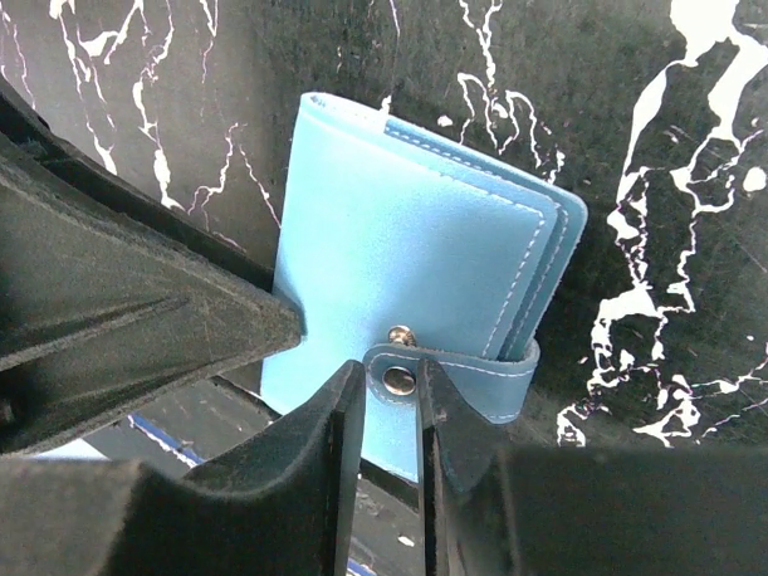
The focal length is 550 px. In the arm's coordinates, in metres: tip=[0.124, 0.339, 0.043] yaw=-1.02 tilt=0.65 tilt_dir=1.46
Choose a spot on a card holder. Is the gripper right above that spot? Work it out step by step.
Card holder: pixel (427, 242)
Spot straight below the gripper: (395, 364)
Offset right in the image ≈ 0.007 m
Offset up in the image ≈ 0.036 m
Image right, in the arm's axes = (cos(yaw), sin(yaw)) = (cos(-1.02), sin(-1.02)) = (0.523, -0.852)
Image up, in the arm's axes = (-sin(yaw), cos(yaw)) = (0.852, 0.523)
Move = offset right × image right + offset up × image up = 0.007 × (0.523, -0.852) + 0.036 × (0.852, 0.523) = (0.034, 0.013) m
Goal = tip + move = (0.124, 0.339) + (0.034, 0.013) = (0.158, 0.352) m
Length of the move = √(0.034² + 0.013²) = 0.036 m
Lined up (within 0.02 m)? 0.036 ≥ 0.02, so no
